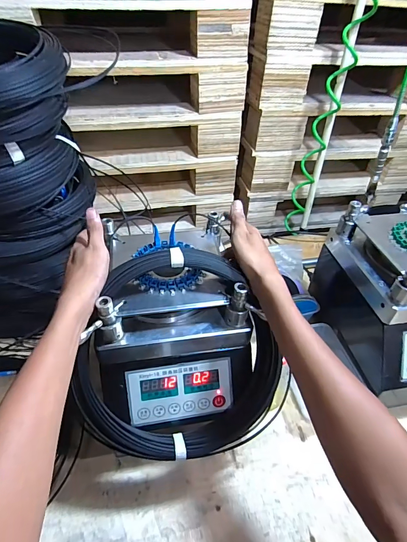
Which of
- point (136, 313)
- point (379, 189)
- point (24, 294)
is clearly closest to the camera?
point (136, 313)

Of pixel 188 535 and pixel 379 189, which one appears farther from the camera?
pixel 379 189

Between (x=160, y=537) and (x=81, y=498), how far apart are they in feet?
0.432

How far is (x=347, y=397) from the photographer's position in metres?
0.324

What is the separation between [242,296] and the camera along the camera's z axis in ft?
1.445

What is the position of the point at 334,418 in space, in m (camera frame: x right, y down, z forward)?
(0.128, 0.144, 0.322)

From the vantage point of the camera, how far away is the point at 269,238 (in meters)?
1.016

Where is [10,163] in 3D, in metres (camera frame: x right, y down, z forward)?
(-0.325, -0.181, 0.557)

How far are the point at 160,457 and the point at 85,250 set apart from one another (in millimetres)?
292

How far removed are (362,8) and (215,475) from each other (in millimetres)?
964

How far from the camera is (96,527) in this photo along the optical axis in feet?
1.582

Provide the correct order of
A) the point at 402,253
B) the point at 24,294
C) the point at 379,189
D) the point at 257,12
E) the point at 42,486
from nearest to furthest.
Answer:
the point at 42,486 → the point at 402,253 → the point at 24,294 → the point at 257,12 → the point at 379,189

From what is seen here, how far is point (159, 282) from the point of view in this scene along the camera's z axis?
46.7 centimetres

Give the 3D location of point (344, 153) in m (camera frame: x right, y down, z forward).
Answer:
(0.427, -0.357, 1.004)

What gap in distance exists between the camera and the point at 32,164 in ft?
1.901

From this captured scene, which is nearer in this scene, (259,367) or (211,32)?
(259,367)

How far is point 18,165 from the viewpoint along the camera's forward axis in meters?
0.566

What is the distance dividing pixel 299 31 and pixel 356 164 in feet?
1.668

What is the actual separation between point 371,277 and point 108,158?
739 millimetres

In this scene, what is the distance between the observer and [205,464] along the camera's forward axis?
21.55 inches

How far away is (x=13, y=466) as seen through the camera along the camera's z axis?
0.262 meters

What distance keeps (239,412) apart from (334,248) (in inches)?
14.38
